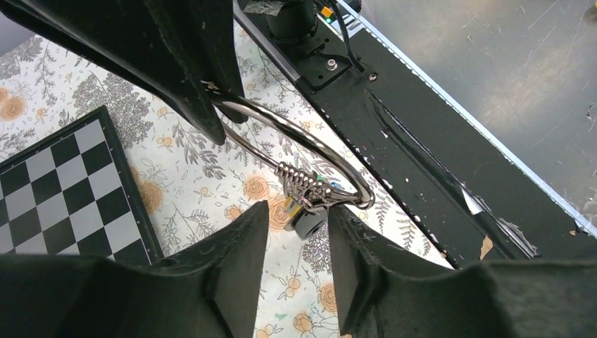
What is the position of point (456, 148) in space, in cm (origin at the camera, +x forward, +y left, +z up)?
(33.5, -17.4, 2.7)

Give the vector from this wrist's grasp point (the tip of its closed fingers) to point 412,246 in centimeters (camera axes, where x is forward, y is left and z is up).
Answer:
(16.4, -11.9, -5.8)

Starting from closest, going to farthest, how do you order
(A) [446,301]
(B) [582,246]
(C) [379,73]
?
(A) [446,301] → (B) [582,246] → (C) [379,73]

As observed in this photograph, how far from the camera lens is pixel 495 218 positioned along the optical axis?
12.08 inches

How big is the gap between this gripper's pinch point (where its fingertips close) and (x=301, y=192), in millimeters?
9

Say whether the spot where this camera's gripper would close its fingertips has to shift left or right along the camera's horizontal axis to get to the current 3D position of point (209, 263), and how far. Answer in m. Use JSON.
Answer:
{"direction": "left", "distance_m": 0.020}

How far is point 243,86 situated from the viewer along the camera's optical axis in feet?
1.32

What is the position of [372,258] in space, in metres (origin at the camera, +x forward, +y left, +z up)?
(0.081, -0.019, -0.023)

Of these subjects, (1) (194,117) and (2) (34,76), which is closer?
(1) (194,117)

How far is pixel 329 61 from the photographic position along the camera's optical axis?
0.38m

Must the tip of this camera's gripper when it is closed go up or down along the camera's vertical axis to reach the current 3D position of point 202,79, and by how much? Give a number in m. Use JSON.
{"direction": "up", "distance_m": 0.047}

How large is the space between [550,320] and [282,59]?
413mm

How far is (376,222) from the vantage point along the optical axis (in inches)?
12.83

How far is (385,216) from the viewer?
0.33 m

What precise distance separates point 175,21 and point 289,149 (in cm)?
29.4

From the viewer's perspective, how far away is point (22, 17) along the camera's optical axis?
0.09 m

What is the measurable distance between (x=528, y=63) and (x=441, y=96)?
111 millimetres

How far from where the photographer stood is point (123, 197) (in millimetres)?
354

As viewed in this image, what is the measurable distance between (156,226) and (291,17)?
0.30 m

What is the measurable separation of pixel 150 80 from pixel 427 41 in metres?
0.40

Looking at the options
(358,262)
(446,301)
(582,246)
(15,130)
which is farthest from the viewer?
(15,130)

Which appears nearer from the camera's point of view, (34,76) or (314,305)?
(314,305)

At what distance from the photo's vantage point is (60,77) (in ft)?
1.49

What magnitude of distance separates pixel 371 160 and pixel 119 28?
310mm

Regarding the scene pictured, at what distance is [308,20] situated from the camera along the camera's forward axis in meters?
0.38

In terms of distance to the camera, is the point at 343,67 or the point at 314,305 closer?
the point at 314,305

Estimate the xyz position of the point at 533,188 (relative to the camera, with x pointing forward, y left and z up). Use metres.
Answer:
(0.310, -0.242, -0.017)
